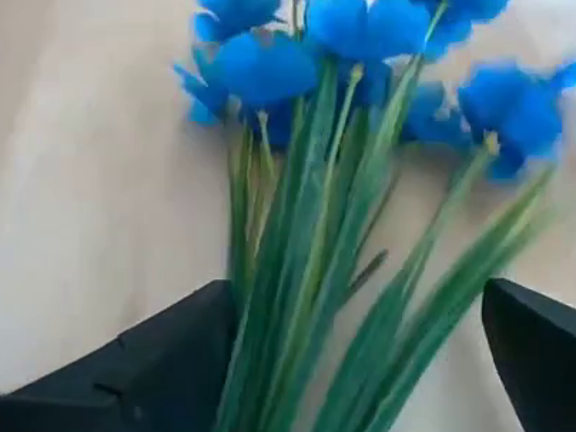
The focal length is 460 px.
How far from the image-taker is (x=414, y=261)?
0.434 ft

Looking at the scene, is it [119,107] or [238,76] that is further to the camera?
[119,107]

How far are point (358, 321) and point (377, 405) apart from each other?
0.075ft

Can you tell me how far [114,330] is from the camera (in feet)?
0.407

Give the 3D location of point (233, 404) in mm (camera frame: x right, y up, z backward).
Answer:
(-12, -43, -105)

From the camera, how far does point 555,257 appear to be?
13.2 cm

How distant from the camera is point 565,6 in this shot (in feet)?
0.659

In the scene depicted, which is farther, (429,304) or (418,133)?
(418,133)

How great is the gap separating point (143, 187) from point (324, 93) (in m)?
0.066

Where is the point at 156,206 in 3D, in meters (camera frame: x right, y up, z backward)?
(-0.041, 0.003, -0.146)

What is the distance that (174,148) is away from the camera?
159mm

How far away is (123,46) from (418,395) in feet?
0.548

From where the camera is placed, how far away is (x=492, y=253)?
0.132m

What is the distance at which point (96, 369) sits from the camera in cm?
6.5

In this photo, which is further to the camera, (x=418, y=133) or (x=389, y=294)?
(x=418, y=133)

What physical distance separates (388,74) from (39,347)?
0.125m

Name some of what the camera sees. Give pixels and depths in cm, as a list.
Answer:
- blue flowers [355, 54]: 13.2 cm

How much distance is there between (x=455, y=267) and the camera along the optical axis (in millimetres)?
131
